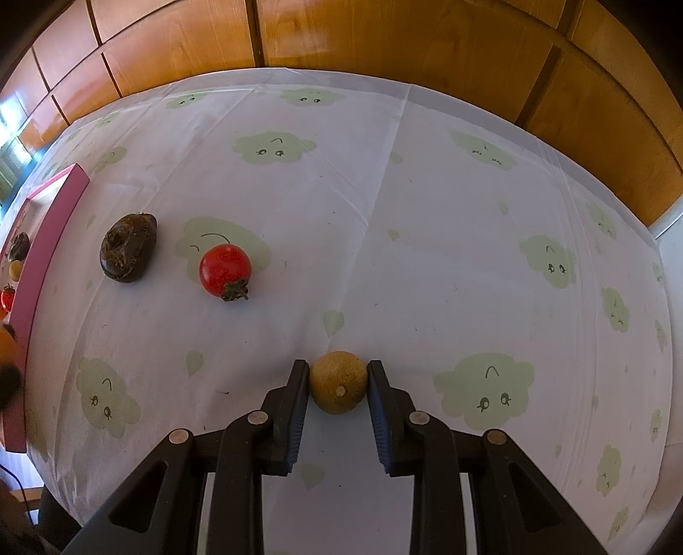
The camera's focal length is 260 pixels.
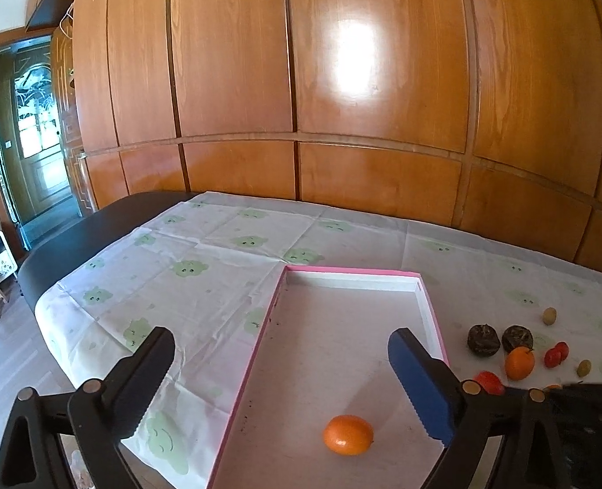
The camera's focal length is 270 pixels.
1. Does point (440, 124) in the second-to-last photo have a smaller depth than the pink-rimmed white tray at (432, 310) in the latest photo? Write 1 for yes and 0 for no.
1
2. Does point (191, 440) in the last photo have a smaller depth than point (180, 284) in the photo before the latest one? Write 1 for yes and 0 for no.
0
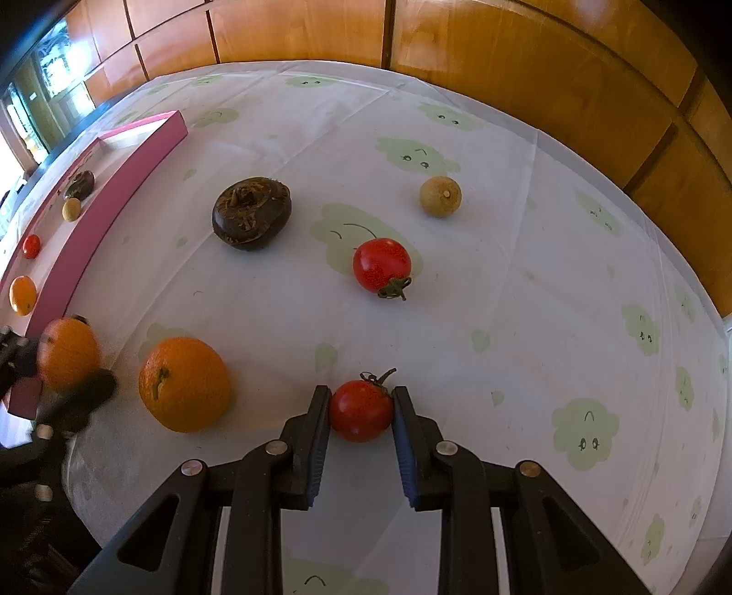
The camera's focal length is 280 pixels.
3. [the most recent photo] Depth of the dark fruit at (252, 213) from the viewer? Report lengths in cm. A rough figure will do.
Around 13 centimeters
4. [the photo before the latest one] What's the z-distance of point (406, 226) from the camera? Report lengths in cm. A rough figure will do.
Around 52 centimeters
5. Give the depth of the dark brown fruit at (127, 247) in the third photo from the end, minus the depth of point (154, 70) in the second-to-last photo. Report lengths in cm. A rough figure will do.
-49 centimeters
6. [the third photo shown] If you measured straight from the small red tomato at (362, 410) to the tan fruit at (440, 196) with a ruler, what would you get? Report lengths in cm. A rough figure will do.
Around 12 centimeters
